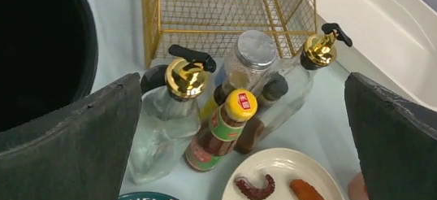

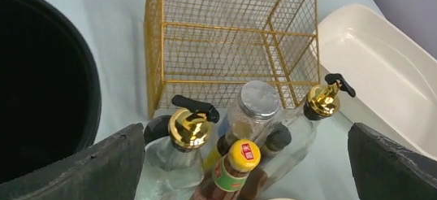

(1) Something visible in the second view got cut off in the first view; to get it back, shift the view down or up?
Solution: up
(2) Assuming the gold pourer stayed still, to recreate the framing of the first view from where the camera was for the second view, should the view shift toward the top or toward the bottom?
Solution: toward the bottom
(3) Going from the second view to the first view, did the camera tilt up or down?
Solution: down
